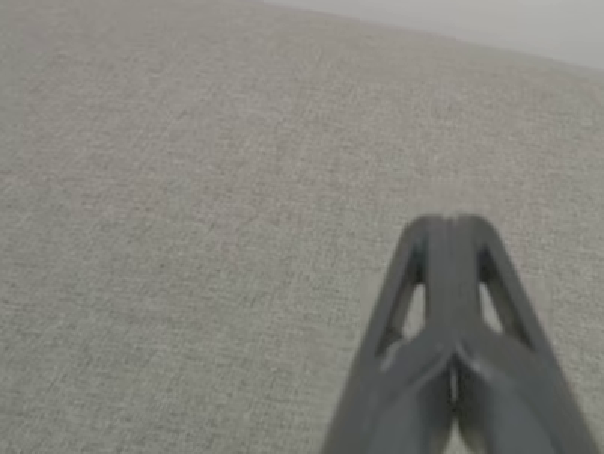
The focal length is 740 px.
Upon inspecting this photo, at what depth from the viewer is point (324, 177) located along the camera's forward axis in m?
0.331

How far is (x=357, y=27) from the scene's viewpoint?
1.598 feet

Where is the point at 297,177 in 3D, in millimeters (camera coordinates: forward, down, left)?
(330, -22, 2)

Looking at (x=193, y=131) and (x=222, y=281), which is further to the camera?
(x=193, y=131)

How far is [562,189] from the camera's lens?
32.9 cm

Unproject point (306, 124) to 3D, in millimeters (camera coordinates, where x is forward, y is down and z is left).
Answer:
(366, -50, -2)

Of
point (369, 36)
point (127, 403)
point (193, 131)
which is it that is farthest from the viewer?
point (369, 36)

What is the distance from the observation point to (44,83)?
15.51 inches

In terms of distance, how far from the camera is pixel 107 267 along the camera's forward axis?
0.941 ft

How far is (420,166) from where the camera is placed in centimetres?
33.9

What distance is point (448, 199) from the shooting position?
12.63 inches

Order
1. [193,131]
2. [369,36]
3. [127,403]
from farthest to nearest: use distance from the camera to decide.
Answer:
[369,36], [193,131], [127,403]

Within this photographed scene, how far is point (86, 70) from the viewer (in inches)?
15.96

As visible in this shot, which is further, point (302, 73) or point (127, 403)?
point (302, 73)

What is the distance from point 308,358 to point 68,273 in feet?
0.299

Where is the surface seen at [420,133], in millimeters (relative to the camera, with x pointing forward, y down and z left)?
(363, -46, -58)

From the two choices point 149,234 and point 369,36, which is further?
point 369,36

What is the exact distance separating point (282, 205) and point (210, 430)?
0.341ft

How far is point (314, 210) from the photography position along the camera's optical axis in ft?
1.029

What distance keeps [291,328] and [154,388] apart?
4.7 cm

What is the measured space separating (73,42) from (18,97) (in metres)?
0.064

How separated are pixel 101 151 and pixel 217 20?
162mm

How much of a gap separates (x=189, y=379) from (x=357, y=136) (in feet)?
0.499
